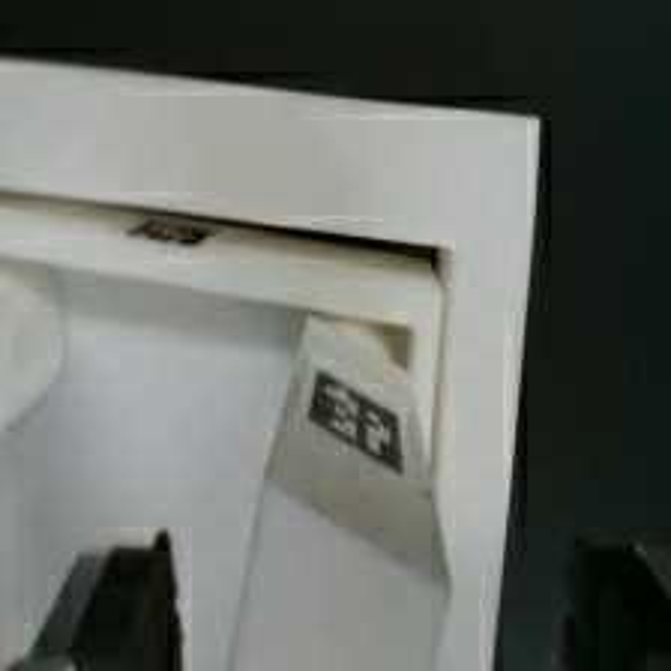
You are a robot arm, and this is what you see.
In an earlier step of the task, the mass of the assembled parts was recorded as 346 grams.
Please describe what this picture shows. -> The picture shows pale parts, some bearing printed markers, set inside the corner of a white frame on a dark surface, with dark gripper fingers at the lower edge.
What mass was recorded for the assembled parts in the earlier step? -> The recorded mass was 346 grams.
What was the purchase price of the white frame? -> The price of the frame cannot be determined from the photo.
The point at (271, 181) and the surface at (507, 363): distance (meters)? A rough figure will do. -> 0.07 m.
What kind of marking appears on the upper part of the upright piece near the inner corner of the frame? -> A black-and-white square-patterned tag
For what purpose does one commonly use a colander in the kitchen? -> A colander is commonly used to drain water from foods such as pasta or washed vegetables.
